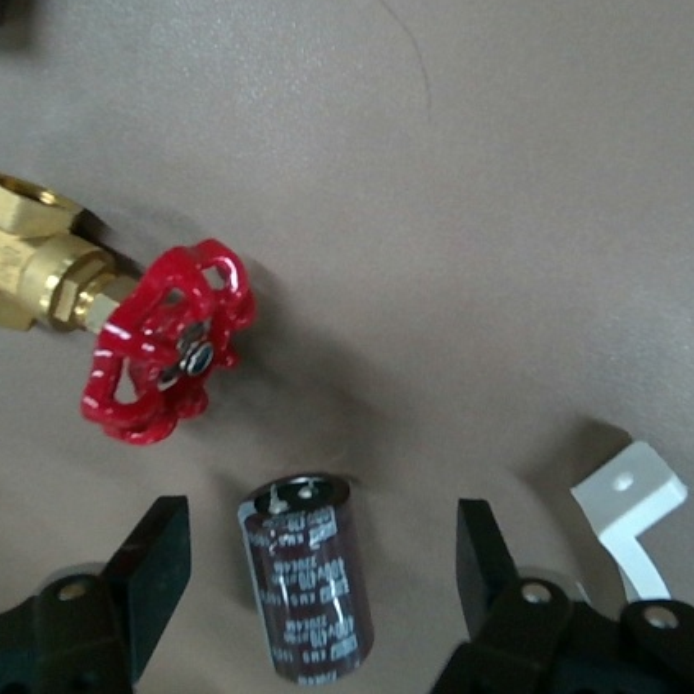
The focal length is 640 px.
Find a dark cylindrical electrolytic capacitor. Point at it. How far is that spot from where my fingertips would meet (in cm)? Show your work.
Where the fingertips would meet: at (321, 547), depth ≈ 16.4 cm
Dark cylindrical electrolytic capacitor: at (309, 576), depth ≈ 15.7 cm
Ahead = object depth - fingertip depth = 15.7 - 16.4 = -0.7 cm
Right of the fingertips ≈ -0.3 cm
Down from the fingertips ≈ 0.4 cm
Straight-line distance = √(ahead² + right² + down²) = √((-0.7)² + (-0.3)² + 0.4²) = 0.9 cm
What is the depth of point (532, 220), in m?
0.173
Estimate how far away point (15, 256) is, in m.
0.151
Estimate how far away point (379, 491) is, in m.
0.185
